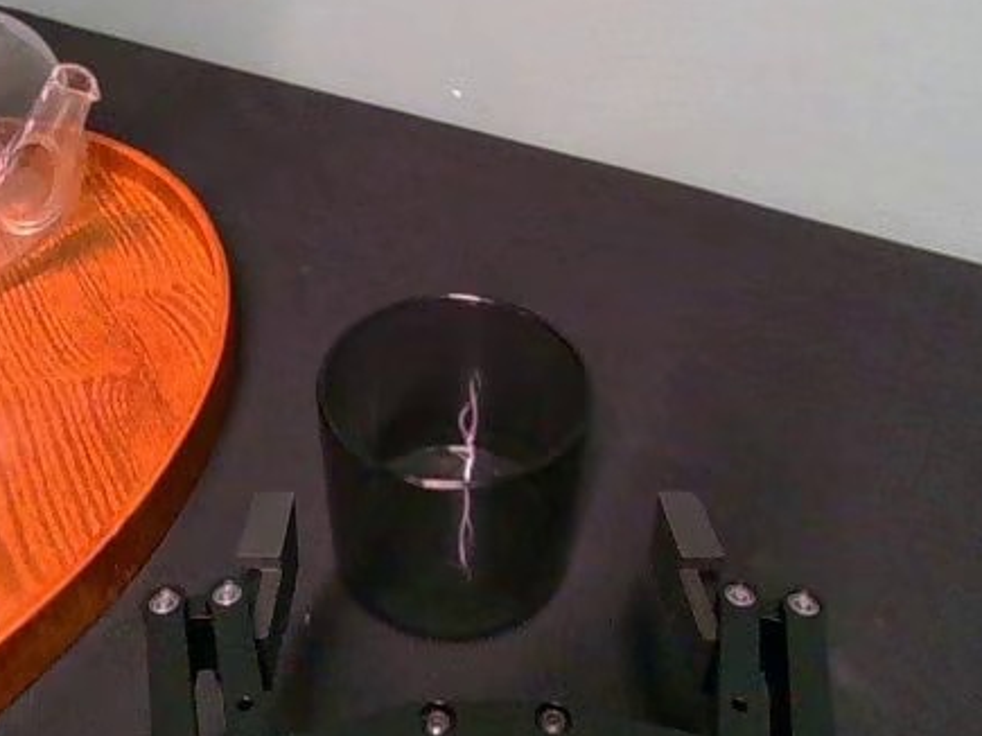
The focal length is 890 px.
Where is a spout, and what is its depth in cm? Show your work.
Pixel: (41, 165)
Edges: (12, 142), (85, 157)
Span in the image = sqrt((85 - 12)^2 + (157 - 142)^2) = 75 px
Actual span: about 2.4 cm
Depth = focal length * actual span / span in the image = 890 * 2.4 / 75 = 28.5 cm
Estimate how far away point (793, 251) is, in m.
0.357
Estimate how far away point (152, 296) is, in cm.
32.3
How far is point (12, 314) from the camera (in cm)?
31.4
